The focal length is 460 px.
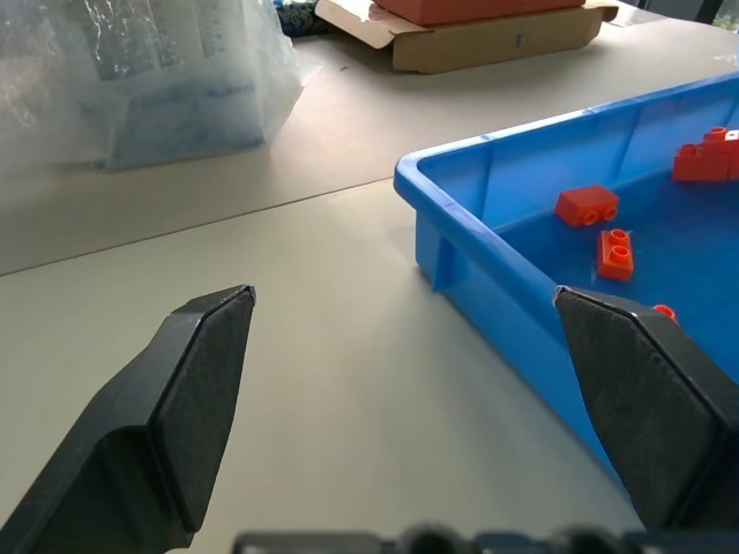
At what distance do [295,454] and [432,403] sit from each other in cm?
5.7

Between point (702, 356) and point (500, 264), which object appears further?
point (500, 264)

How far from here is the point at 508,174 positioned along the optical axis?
246mm

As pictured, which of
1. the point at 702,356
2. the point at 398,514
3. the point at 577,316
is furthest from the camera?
the point at 398,514

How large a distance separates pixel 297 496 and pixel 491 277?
4.05 inches

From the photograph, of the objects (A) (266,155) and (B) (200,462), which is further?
(A) (266,155)

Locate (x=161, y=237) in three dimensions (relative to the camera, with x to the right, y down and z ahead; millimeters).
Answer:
(-121, -23, 263)

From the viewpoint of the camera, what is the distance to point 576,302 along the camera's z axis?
9.4 centimetres

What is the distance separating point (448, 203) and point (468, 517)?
11.7 cm

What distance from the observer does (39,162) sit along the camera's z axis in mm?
284

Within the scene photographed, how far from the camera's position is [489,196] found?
249 millimetres

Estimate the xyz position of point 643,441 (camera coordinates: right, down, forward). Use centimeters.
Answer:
(4.3, 2.6, 7.0)

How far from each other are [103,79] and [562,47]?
19.33 inches

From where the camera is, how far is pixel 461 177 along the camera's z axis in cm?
23.1

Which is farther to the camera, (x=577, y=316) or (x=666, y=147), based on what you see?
(x=666, y=147)

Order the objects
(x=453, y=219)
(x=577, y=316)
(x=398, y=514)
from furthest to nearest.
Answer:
(x=453, y=219) > (x=398, y=514) > (x=577, y=316)

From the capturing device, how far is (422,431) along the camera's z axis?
17.4 centimetres

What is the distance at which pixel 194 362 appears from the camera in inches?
2.70

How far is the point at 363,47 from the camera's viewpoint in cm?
51.5

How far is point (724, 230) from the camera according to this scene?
0.268 meters

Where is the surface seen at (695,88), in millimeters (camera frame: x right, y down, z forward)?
(208, -121, 287)

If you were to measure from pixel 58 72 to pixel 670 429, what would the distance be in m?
0.319

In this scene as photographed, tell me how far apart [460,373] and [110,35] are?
26.0 cm
